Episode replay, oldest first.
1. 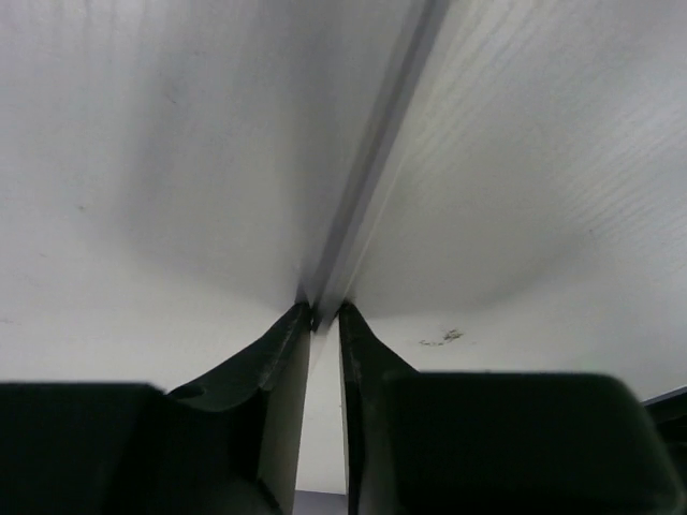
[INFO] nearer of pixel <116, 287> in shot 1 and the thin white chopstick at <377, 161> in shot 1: The thin white chopstick at <377, 161> in shot 1.
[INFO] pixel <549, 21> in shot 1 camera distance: 7.5 cm.
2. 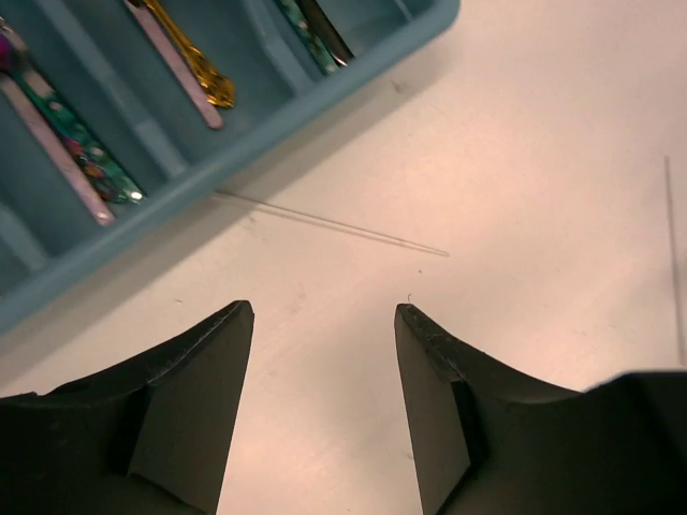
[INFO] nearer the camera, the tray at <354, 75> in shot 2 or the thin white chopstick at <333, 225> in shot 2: The tray.
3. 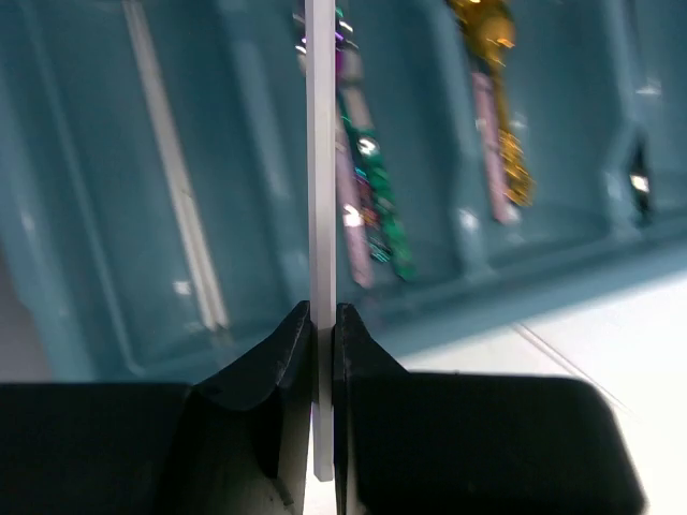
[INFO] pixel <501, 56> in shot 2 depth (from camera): 42.5 cm.
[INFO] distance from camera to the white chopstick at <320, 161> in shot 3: 10.9 cm.
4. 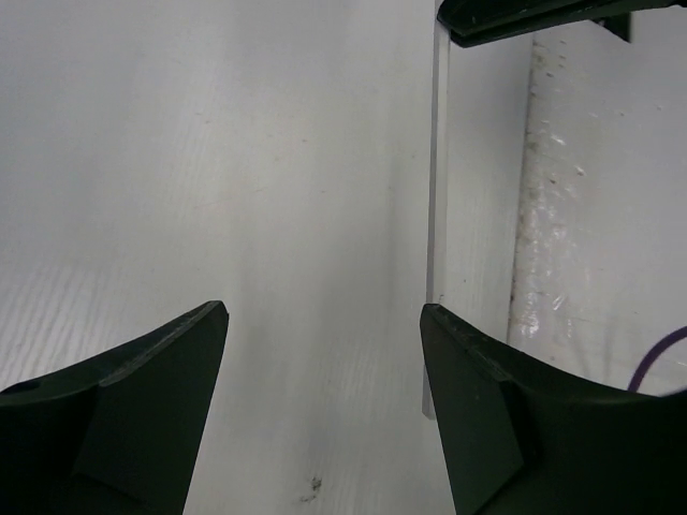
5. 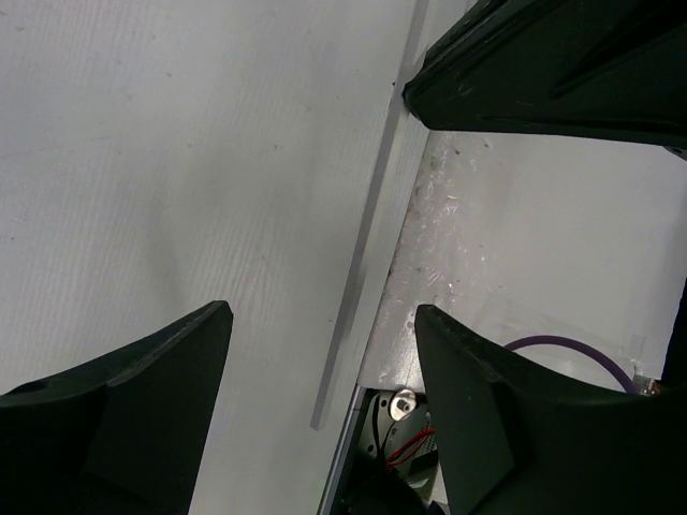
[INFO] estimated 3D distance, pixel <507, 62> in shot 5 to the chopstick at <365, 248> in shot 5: 22.9 cm.
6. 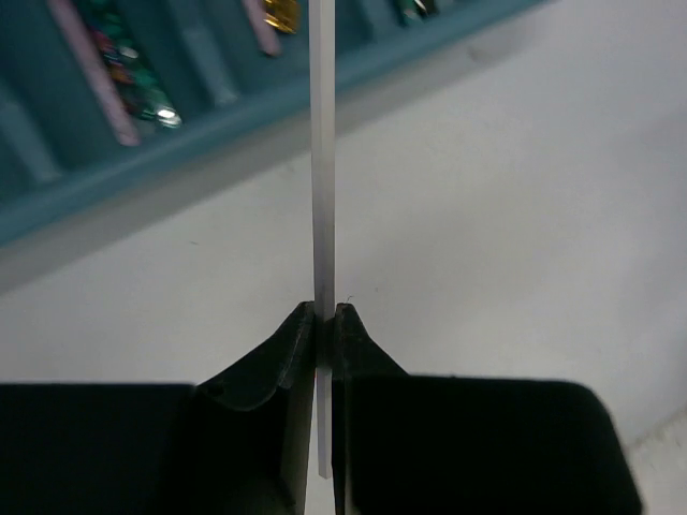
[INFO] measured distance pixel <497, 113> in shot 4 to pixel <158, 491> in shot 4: 37.8 cm.
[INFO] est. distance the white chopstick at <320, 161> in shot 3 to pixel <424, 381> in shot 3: 8.4 cm.
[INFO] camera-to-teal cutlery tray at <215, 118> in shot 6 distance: 23.8 cm.
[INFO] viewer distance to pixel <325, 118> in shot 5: 28.8 cm.
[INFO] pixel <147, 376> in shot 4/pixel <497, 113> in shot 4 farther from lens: Pixel <497, 113> in shot 4.
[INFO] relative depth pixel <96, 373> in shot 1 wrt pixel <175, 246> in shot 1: 6.6 cm.
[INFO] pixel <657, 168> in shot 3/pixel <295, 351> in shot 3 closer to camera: Pixel <295, 351> in shot 3.
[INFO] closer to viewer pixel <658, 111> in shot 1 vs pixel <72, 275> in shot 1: Pixel <658, 111> in shot 1.
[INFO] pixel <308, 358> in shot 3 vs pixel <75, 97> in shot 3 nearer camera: Pixel <308, 358> in shot 3.
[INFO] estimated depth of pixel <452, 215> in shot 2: 41.4 cm.
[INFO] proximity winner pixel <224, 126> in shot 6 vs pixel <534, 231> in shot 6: Pixel <224, 126> in shot 6.
